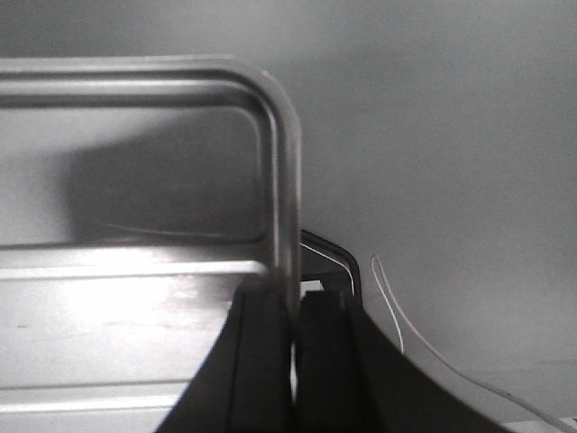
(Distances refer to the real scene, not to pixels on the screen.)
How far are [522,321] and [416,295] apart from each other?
277 millimetres

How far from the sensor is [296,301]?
11.8cm

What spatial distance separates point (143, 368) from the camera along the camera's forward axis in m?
0.151

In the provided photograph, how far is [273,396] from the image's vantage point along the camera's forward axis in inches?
3.04

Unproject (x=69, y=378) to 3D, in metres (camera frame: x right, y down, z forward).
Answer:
(-0.072, 0.059, 0.149)

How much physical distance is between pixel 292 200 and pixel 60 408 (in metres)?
0.109

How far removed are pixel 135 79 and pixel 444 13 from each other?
102.1 centimetres

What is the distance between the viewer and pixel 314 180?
110.0 cm

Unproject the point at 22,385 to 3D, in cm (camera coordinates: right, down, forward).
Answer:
(-8.9, 6.2, 15.1)

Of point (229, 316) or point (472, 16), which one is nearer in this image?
point (229, 316)

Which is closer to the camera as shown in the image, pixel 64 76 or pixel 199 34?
pixel 64 76

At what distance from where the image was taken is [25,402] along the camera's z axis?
155 millimetres

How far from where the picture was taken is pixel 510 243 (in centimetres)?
112.5

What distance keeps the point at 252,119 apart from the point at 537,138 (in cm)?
114.8

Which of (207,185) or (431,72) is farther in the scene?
(431,72)

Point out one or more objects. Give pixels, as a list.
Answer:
- thin white cable [389, 308]

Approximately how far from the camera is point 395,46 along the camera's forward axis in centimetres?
94.4

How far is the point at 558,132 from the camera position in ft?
3.557
